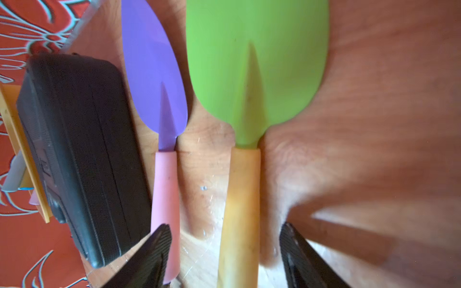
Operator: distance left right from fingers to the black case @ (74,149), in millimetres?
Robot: 132 millimetres left.
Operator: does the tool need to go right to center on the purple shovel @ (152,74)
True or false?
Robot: False.
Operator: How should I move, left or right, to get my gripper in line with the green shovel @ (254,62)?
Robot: Right.
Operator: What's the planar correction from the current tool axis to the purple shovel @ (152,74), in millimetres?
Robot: 62 millimetres left, 74 millimetres up.
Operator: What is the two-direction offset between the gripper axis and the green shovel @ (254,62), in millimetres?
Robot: 15 millimetres right, 84 millimetres up.
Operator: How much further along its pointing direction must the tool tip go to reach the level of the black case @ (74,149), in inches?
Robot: 2.3 inches.
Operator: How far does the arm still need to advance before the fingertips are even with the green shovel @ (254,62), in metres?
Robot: 0.032 metres.
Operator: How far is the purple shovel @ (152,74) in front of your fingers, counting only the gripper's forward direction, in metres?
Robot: 0.078 metres.
